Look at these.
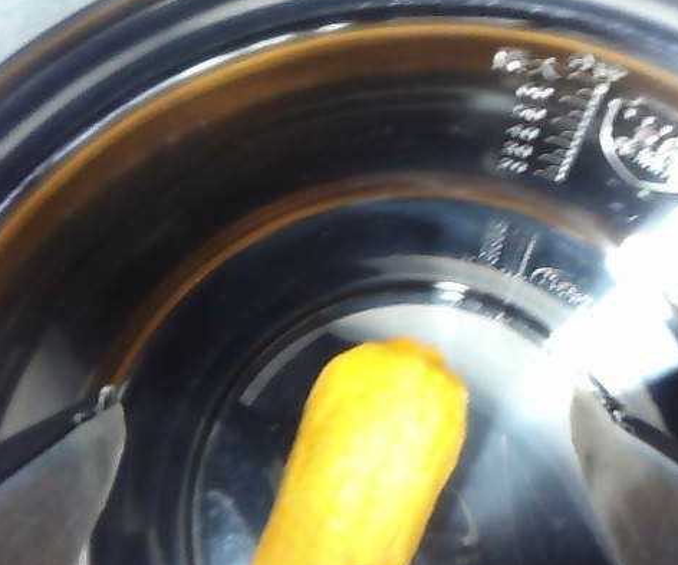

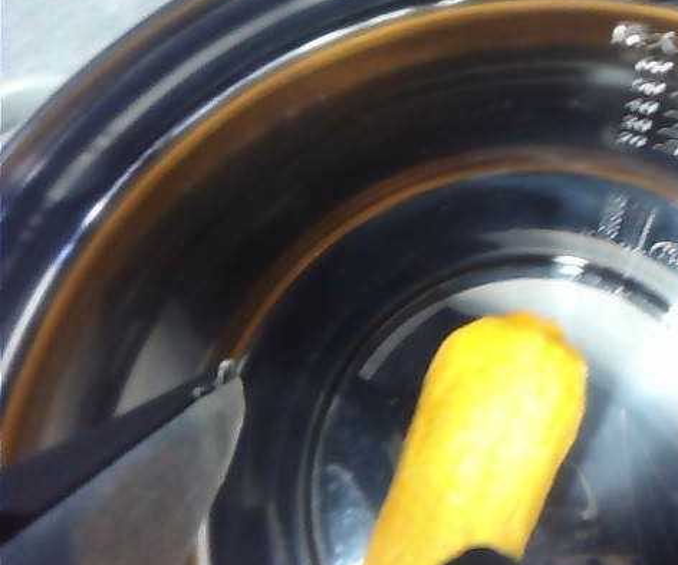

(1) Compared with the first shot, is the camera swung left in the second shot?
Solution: Yes
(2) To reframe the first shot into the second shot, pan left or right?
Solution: Left
